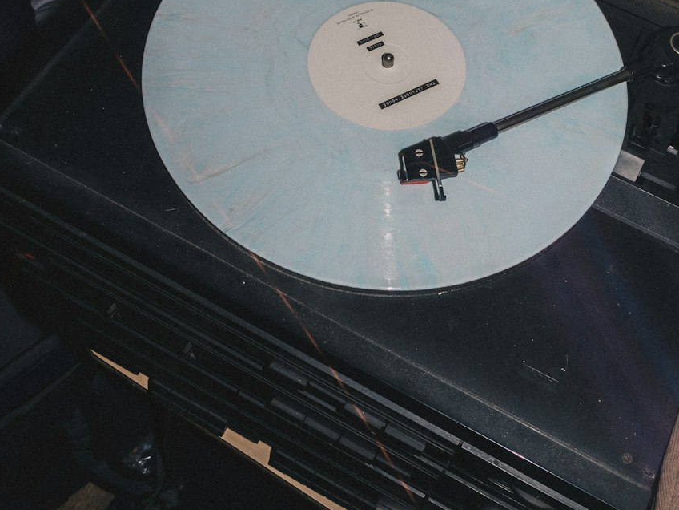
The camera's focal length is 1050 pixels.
Depth estimate for the vinyl record, please.
Options: 324 millimeters | 659 millimeters
659 millimeters

